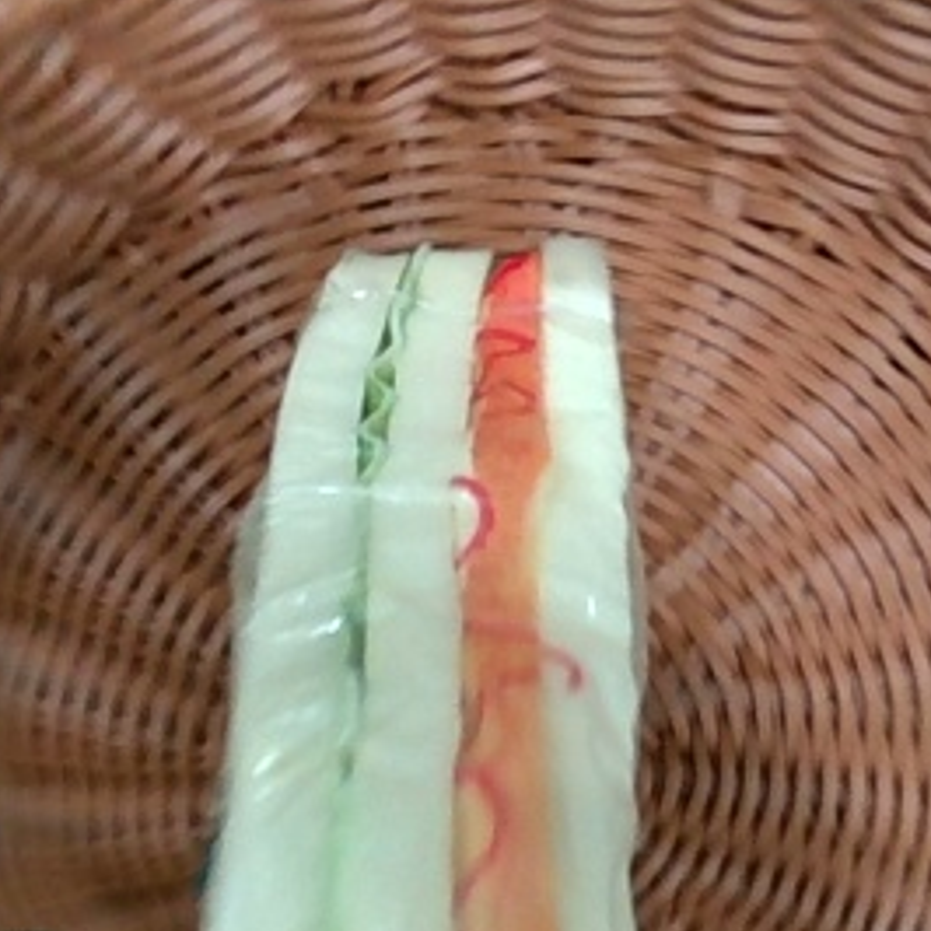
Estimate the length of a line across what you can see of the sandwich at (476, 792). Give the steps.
True size ≈ 4.8 cm
Opposite edges: (225, 792), (635, 792)
Size in the image = 635 - 225 = 410 px
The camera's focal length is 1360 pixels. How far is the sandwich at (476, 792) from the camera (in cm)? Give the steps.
Distance = focal length · true size / size in the image = 1360 · 4.8 / 410 = 15.9 cm
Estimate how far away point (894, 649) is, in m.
0.248
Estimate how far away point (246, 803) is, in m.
0.155
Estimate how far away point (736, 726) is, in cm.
25.2
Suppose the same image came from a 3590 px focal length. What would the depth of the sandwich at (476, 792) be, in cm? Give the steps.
Distance = focal length · true size / size in the image = 3590 · 4.8 / 410 = 42.0 cm
